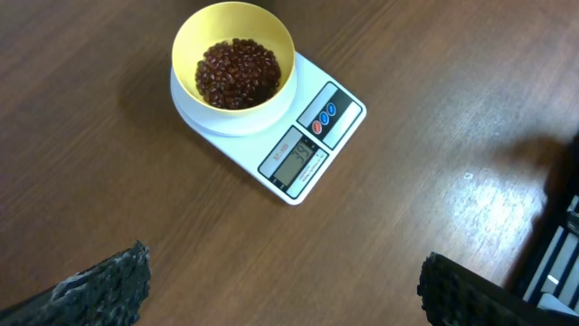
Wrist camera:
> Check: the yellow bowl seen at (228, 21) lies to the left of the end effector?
yes
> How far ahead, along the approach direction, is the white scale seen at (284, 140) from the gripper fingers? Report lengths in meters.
0.244
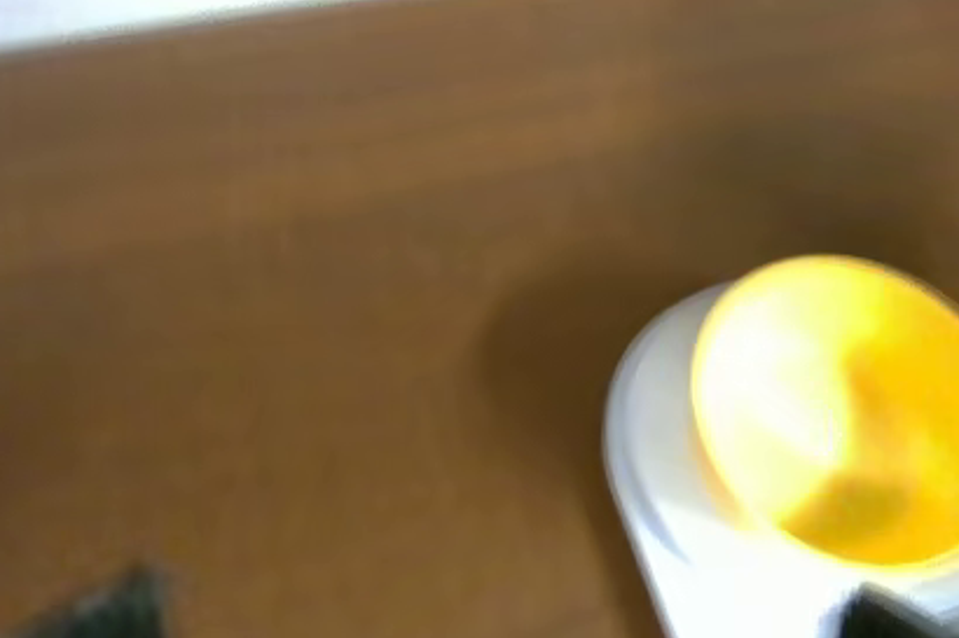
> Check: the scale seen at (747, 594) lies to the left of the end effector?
no
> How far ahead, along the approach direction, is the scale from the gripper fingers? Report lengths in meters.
0.150
